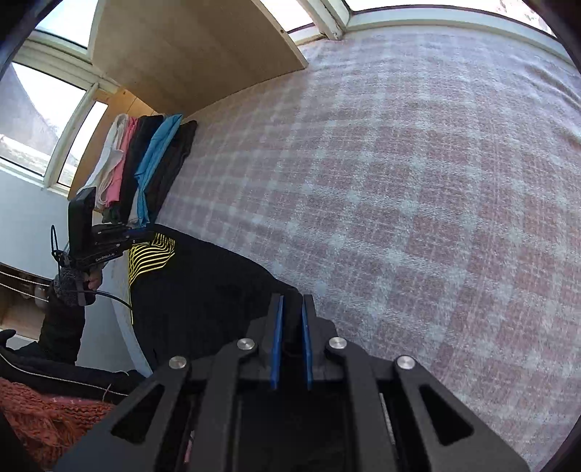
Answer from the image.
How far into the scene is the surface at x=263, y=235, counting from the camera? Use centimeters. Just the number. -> 22.5
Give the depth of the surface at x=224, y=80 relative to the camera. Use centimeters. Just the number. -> 32.5
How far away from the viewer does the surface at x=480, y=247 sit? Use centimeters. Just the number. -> 11.1
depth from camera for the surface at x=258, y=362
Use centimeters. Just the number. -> 7.1
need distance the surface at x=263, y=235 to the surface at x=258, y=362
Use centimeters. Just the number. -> 16.2
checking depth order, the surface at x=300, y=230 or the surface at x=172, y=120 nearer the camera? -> surface at x=300, y=230
